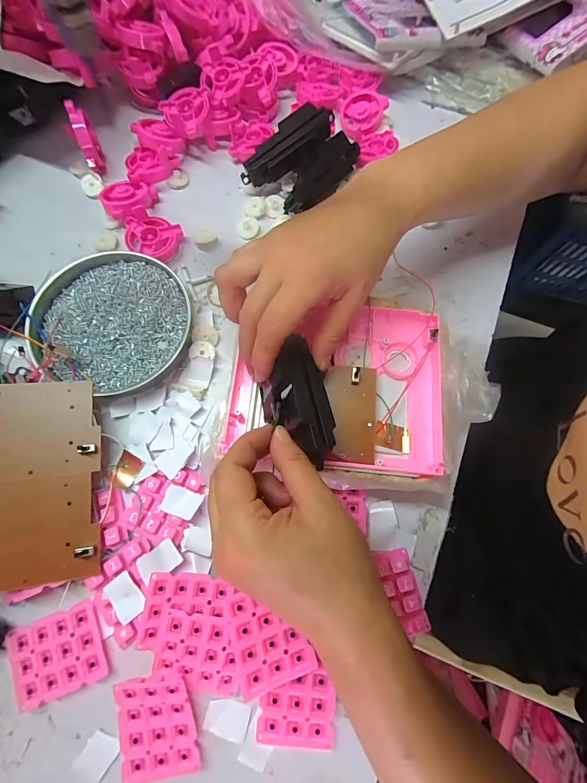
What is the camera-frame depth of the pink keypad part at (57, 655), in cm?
23.7
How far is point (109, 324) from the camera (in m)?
0.297
